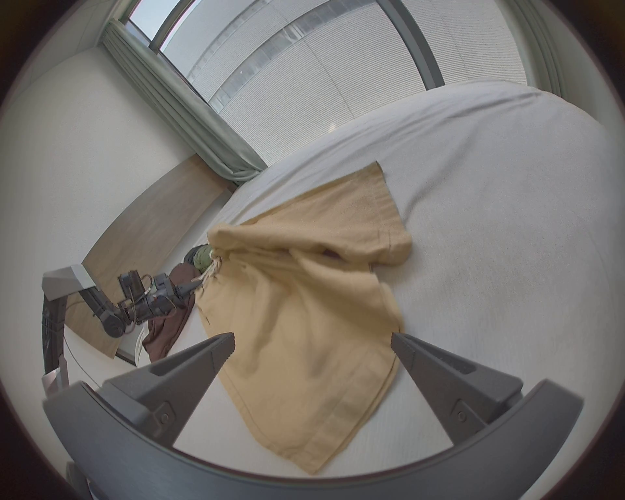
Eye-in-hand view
Q1. camera-to-pixel x=318, y=197 minus camera-to-pixel x=319, y=254?
Options: 14 centimetres | 23 centimetres | 5 centimetres | 9 centimetres
A1. 14 centimetres

Q2. camera-to-pixel x=398, y=129 minus camera-to-pixel x=340, y=217?
Options: 11 centimetres | 7 centimetres
A2. 11 centimetres

Q3. Which is farther away in this picture, pixel x=294, y=109 or pixel x=293, y=306?
Options: pixel x=293, y=306 | pixel x=294, y=109
A3. pixel x=294, y=109

Q4. Pixel x=277, y=346 is how far from the camera?
Options: 29 centimetres | 17 centimetres | 10 centimetres
A4. 17 centimetres

Q5. distance pixel x=398, y=129 and pixel x=277, y=346
Options: 53 centimetres | 12 centimetres | 25 centimetres
A5. 53 centimetres

Q6. Taking depth into account, what's the distance between pixel x=319, y=254 and pixel x=340, y=217?
Options: 9 centimetres | 17 centimetres
A6. 9 centimetres

